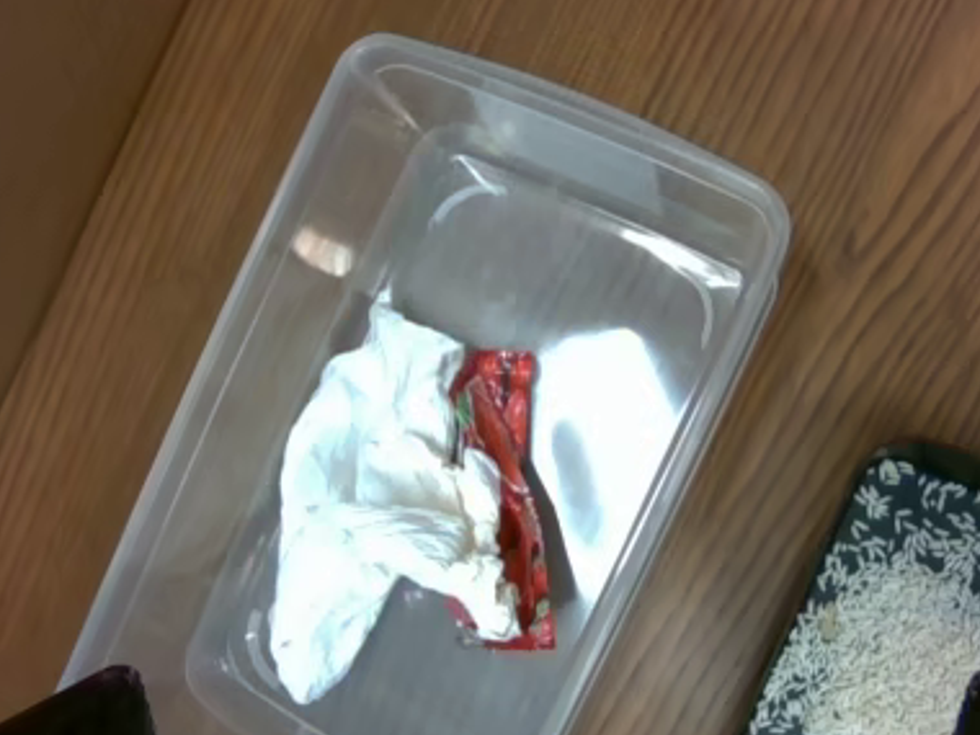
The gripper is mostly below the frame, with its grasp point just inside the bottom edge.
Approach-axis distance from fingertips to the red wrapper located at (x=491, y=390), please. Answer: 285 mm.
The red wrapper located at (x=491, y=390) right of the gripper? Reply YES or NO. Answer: NO.
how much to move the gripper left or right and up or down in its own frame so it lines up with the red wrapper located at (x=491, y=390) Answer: 29 mm to the left, 82 mm down.
